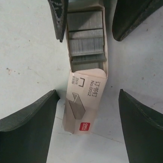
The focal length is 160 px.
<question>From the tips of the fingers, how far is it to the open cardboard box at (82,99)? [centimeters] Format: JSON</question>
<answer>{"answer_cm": 2.0}</answer>
